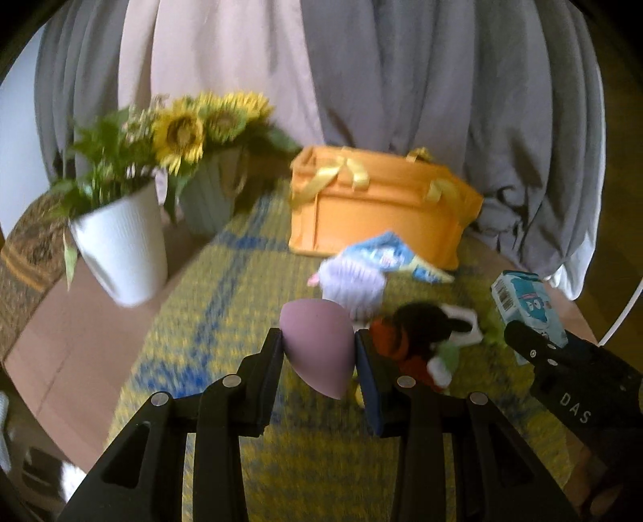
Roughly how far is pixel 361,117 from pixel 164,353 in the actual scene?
Roughly 19.6 inches in a straight line.
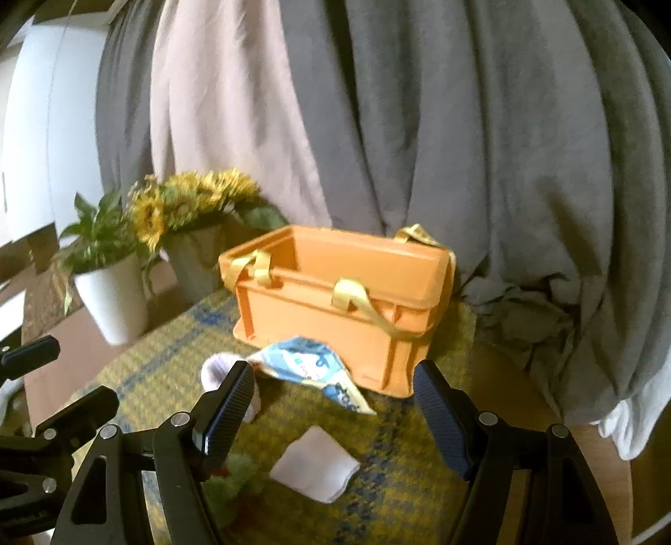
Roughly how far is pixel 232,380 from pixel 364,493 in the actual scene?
Roughly 8.0 inches in a straight line.
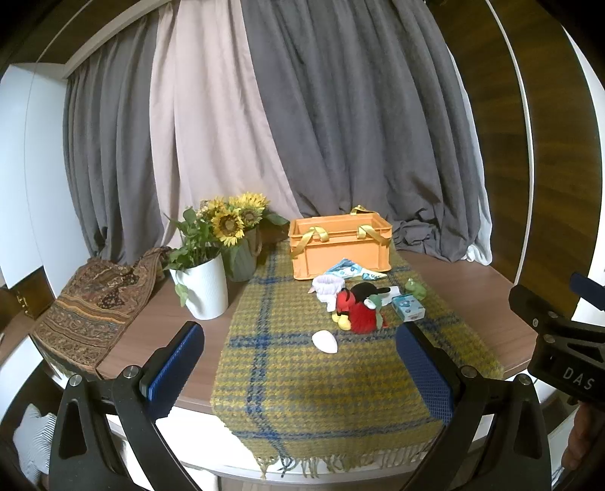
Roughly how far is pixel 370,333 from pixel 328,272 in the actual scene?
Roughly 9.4 inches in a straight line.
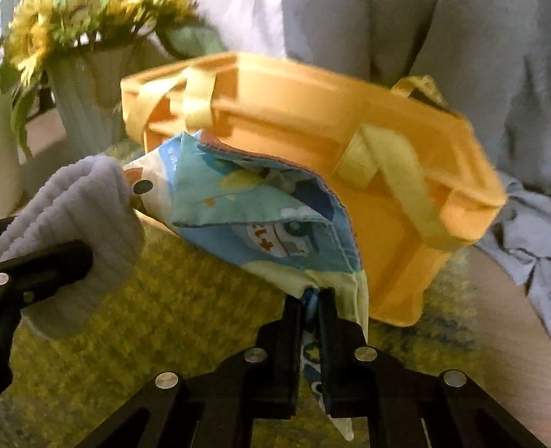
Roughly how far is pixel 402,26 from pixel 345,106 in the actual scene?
Roughly 4.6 inches in a straight line.
